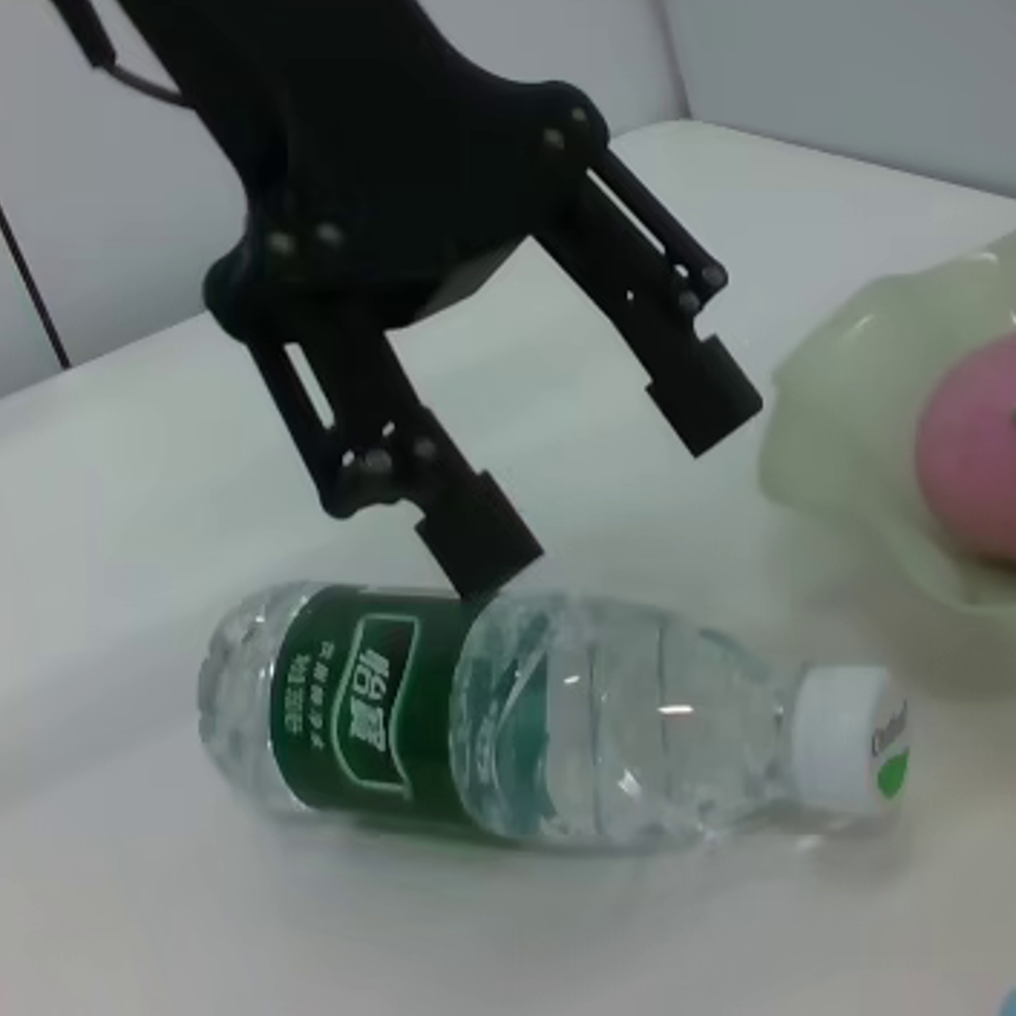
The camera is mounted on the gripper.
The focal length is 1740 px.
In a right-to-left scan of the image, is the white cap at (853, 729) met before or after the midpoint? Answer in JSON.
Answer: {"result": "before"}
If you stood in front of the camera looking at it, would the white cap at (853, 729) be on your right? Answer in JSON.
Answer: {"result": "no"}
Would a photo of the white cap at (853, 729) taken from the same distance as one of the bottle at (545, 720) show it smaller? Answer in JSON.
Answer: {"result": "yes"}
